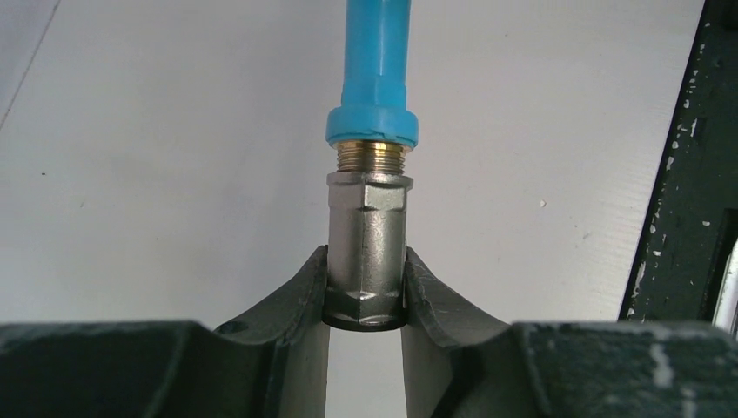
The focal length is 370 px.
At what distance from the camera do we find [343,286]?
109mm

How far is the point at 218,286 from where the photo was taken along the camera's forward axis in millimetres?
353

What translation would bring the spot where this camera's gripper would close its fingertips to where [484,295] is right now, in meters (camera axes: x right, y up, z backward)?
(0.091, -0.049, -0.145)

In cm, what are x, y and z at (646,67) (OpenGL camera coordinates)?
(22.1, 11.5, -29.7)

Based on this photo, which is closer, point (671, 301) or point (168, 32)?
point (671, 301)

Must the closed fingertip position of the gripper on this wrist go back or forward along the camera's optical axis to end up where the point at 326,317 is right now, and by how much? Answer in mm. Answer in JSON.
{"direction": "back", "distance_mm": 45}

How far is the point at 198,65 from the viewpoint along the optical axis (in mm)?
413

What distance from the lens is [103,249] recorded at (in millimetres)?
397

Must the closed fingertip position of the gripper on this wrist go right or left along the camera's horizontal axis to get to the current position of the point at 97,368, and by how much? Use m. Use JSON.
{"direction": "left", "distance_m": 0.022}

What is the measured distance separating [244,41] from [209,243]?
0.721 feet

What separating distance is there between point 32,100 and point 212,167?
299 mm

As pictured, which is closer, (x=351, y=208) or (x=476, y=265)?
(x=351, y=208)

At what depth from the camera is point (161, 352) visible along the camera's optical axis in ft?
0.108

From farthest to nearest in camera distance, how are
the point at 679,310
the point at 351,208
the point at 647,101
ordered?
the point at 647,101
the point at 679,310
the point at 351,208

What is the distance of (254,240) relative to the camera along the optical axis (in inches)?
13.90

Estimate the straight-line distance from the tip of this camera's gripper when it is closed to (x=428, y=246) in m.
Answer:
0.170

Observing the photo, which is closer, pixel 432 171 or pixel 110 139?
pixel 432 171

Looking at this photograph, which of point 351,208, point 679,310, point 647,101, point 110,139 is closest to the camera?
point 351,208

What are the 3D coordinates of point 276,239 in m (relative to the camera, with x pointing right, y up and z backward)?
(-0.088, -0.027, -0.348)

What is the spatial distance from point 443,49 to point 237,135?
0.219m

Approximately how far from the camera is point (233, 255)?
35.6 cm

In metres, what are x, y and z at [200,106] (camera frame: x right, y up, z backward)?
(-0.184, 0.112, -0.401)

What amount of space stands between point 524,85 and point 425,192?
12.5 centimetres

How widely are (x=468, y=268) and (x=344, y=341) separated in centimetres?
12.0

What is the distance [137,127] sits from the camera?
41.8 cm

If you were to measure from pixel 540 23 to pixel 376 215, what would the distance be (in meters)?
0.310

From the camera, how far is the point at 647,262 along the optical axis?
0.885 ft
